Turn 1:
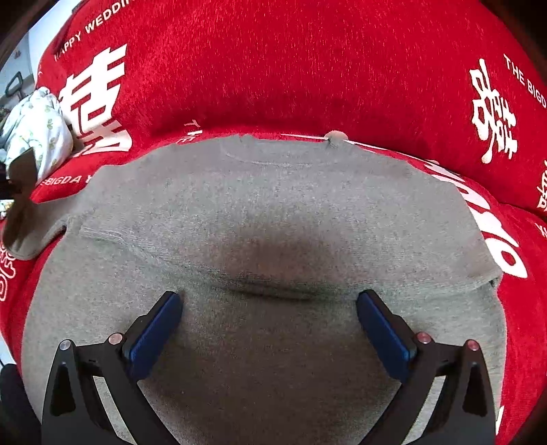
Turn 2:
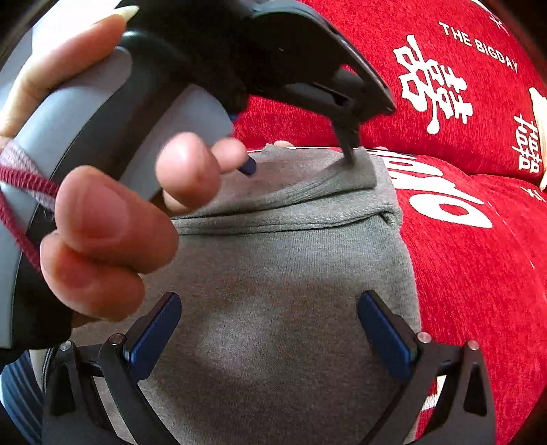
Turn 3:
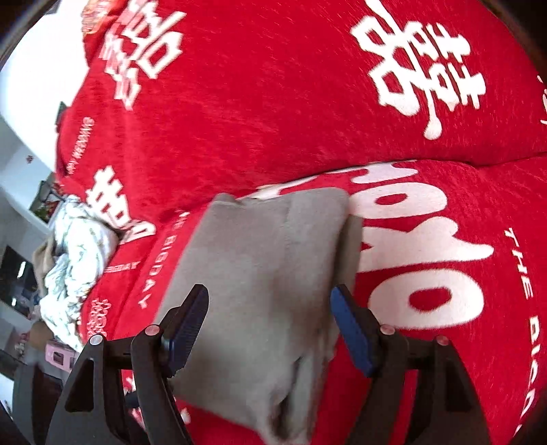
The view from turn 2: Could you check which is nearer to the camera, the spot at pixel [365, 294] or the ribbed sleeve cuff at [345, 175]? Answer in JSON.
{"estimate": "spot at pixel [365, 294]"}

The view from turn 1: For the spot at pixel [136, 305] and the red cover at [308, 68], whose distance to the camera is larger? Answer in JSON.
{"estimate": "red cover at [308, 68]"}

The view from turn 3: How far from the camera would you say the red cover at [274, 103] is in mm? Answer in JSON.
{"estimate_mm": 239}

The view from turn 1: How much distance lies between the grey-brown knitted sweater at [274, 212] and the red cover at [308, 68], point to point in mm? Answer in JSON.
{"estimate_mm": 214}

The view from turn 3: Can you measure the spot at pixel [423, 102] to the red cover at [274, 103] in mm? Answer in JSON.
{"estimate_mm": 199}

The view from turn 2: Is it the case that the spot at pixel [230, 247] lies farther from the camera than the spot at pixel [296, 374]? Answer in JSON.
{"estimate": true}

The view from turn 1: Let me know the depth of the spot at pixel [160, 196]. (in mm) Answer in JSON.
{"estimate_mm": 178}

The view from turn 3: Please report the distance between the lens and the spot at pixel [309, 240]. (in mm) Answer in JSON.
{"estimate_mm": 214}

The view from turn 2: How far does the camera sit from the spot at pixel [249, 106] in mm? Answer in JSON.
{"estimate_mm": 314}

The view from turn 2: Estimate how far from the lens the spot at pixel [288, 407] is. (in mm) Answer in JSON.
{"estimate_mm": 72}

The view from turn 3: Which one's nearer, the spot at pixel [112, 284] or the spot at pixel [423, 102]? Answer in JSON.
{"estimate": "spot at pixel [423, 102]"}

